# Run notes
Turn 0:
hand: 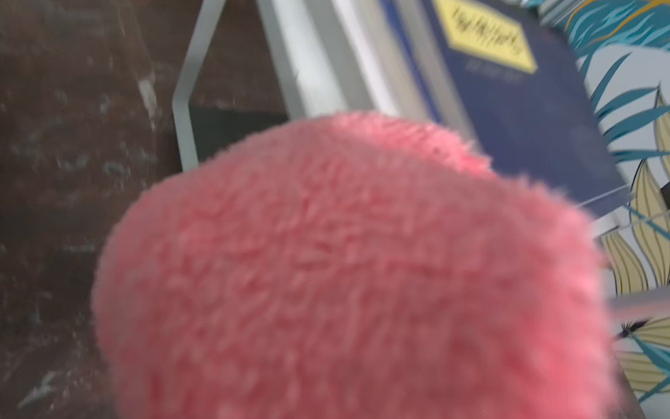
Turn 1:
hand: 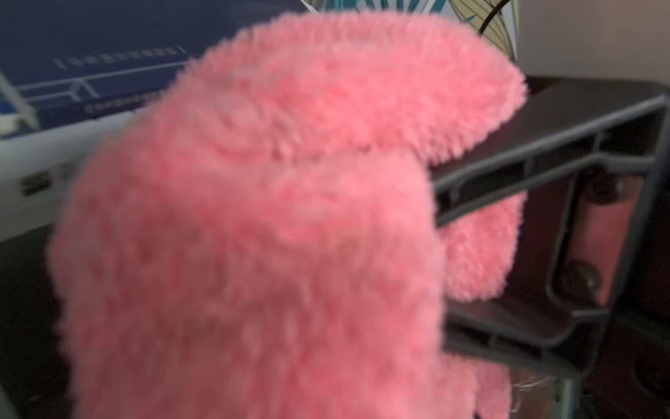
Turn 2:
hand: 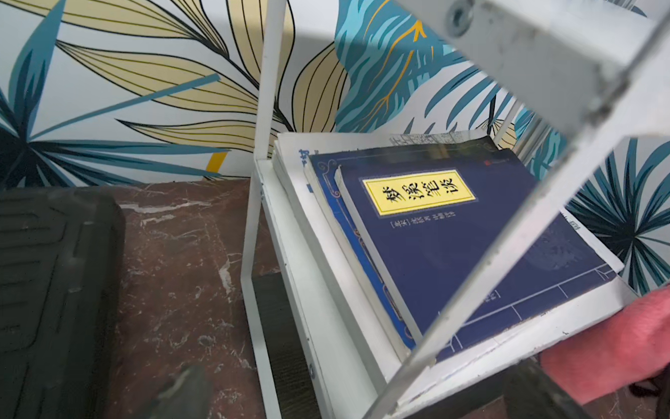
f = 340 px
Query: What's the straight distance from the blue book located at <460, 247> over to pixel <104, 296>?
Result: approximately 285 mm
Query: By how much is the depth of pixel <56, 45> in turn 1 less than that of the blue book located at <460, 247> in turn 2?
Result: 96 mm
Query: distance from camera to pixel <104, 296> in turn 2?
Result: approximately 296 mm
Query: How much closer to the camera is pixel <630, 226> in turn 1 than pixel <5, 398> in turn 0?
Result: 120 mm
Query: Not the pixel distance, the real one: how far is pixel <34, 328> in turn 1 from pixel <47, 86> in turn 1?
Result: approximately 201 mm
